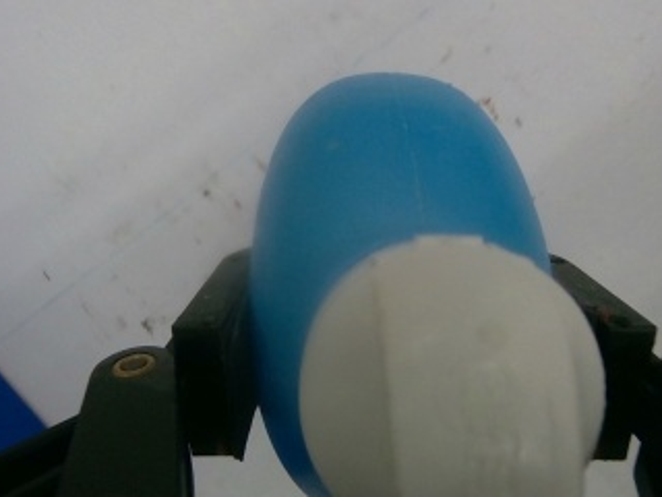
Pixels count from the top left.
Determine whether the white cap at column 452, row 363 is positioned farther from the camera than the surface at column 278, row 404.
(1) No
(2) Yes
(1)

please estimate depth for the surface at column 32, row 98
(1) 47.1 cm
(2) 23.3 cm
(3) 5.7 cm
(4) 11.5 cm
(2)

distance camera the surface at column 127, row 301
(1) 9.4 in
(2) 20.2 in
(1)

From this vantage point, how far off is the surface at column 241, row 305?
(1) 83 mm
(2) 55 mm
(1)

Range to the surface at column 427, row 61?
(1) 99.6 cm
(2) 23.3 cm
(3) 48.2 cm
(2)

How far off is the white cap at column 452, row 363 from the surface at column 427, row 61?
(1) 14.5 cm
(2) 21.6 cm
(2)

